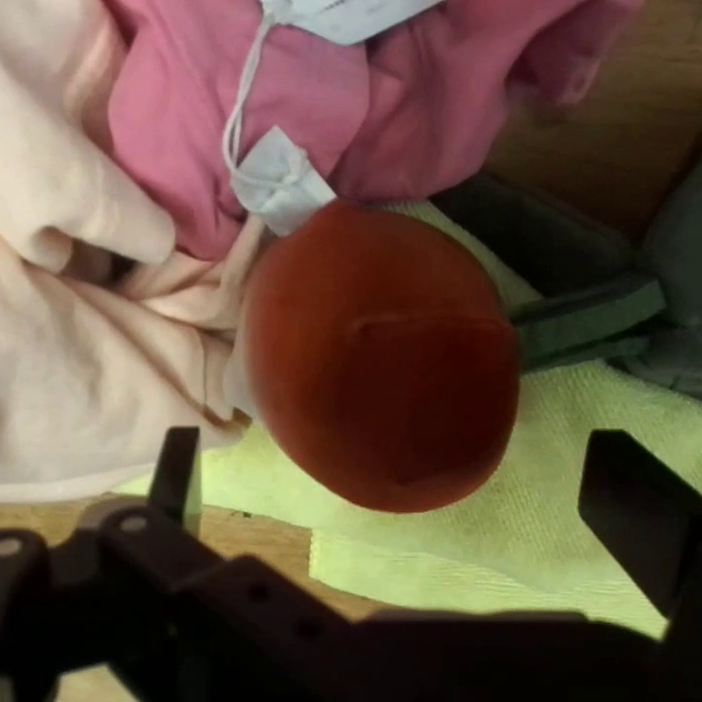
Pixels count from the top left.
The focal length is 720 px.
the plush toy width, estimated: 0.07m
sensor-to-plush toy distance: 0.16m
